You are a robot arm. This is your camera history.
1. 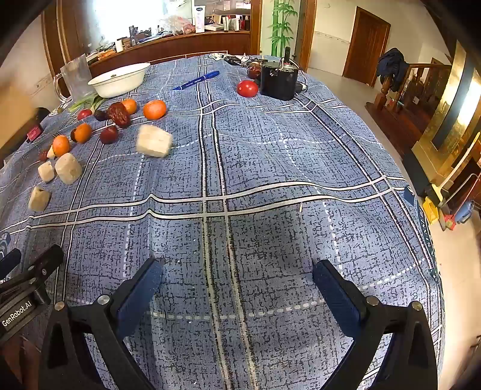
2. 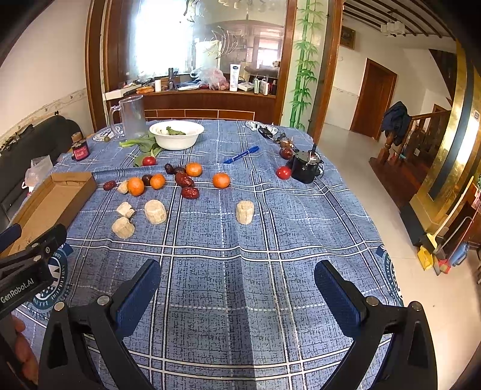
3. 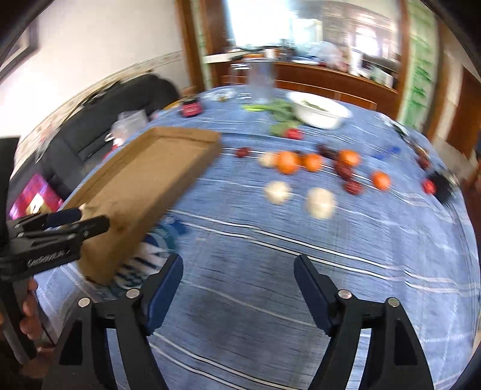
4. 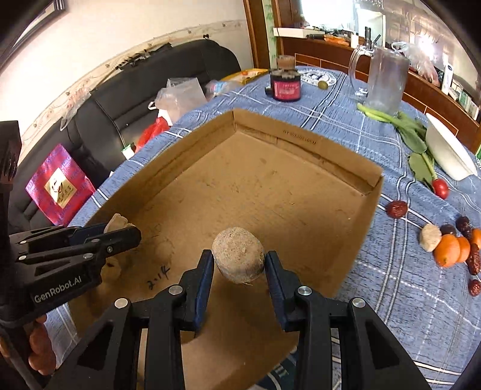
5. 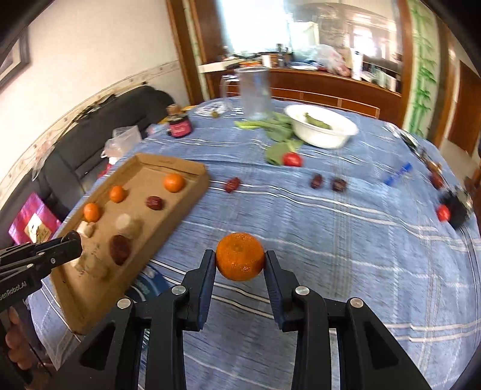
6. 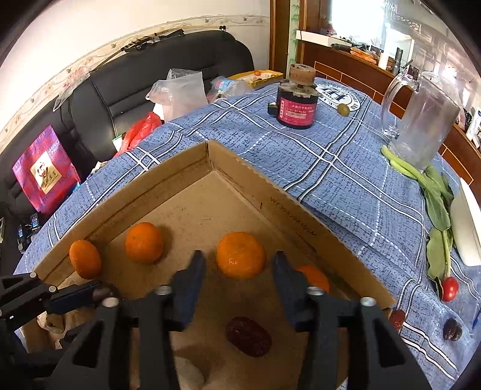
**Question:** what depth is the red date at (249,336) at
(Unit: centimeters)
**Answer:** Roughly 9.0 centimeters

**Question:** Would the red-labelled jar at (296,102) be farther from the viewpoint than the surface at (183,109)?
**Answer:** No

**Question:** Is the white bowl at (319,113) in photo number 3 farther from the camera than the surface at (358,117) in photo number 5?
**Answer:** No

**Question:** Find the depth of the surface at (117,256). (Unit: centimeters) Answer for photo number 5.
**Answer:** Roughly 20.0 centimeters

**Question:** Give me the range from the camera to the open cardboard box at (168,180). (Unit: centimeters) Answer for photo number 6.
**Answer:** Roughly 16.1 centimeters

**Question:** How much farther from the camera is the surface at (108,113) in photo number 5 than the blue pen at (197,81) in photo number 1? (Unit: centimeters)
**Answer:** 56.6 centimeters

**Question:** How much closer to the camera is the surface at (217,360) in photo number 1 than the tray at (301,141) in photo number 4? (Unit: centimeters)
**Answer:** 10.8 centimeters

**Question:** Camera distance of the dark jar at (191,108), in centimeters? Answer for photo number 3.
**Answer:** Roughly 45.2 centimeters

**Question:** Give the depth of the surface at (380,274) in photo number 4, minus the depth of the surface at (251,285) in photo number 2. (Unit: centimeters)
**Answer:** -9.6 centimeters

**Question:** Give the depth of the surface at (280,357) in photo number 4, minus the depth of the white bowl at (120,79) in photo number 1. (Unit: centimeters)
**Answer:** -16.8 centimeters

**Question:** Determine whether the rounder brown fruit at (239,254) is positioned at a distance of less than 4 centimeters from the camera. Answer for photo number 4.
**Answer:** No

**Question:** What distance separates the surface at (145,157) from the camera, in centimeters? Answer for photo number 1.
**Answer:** Roughly 17.3 centimeters

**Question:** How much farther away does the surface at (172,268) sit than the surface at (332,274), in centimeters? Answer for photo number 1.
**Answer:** Roughly 2.8 centimeters

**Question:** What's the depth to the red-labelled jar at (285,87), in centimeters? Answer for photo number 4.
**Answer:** Roughly 27.3 centimeters

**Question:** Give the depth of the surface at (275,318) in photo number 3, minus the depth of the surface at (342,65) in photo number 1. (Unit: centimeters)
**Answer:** -254.9 centimeters

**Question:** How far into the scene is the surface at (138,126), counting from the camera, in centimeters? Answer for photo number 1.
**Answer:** Roughly 20.6 centimeters

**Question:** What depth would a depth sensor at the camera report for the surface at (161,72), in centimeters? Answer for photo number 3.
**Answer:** Roughly 117.3 centimeters

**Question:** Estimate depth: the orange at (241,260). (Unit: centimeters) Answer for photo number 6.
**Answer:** Roughly 11.4 centimeters

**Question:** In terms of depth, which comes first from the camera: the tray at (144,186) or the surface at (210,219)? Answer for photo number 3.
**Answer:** The surface at (210,219)

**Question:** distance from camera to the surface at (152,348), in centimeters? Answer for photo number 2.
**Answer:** Roughly 14.1 centimeters

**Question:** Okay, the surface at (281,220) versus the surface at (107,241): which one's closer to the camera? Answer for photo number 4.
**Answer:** The surface at (107,241)

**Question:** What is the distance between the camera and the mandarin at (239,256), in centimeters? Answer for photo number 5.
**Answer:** Roughly 11.0 centimeters

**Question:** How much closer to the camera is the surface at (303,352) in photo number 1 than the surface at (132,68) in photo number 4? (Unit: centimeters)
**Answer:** 59.0 centimeters

